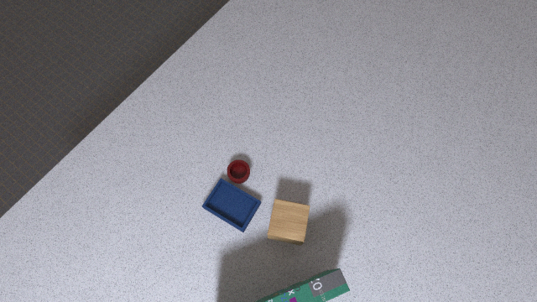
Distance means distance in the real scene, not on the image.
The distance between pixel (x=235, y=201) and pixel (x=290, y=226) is 0.11 metres.
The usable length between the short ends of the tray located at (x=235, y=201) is 0.07 metres.
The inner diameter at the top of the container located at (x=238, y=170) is 0.03 metres.
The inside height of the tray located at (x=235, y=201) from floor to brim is 0.01 metres.
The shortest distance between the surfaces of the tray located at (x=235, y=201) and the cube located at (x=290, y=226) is 0.02 metres.
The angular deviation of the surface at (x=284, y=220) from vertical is 90°.
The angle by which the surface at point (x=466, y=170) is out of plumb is 90°.
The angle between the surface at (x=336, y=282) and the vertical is 90°.
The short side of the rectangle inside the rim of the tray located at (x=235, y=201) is 0.05 metres.
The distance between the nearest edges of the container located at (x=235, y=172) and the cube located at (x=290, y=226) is 0.06 metres.
